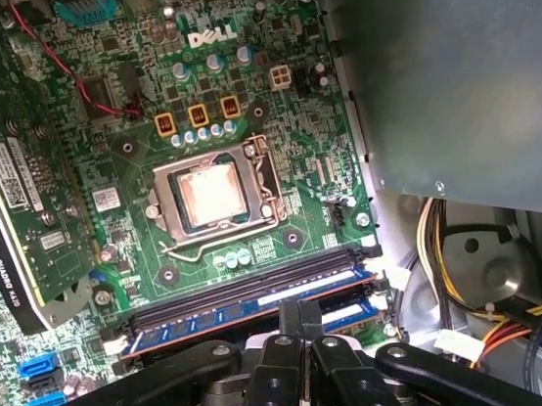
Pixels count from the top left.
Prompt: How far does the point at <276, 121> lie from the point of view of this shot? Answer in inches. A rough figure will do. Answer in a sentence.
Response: In camera coordinates, the point at <276, 121> has a depth of 9 inches.

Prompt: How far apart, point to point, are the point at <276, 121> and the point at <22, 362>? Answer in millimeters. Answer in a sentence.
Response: The direct distance between the point at <276, 121> and the point at <22, 362> works out to 198 millimeters.

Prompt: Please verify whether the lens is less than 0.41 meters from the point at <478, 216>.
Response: yep

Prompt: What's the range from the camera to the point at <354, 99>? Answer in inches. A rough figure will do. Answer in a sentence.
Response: The point at <354, 99> is at a depth of 9 inches.

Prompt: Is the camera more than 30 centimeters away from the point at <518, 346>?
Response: nope

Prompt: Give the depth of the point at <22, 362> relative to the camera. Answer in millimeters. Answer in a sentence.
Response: The point at <22, 362> has a depth from the camera of 214 millimeters.

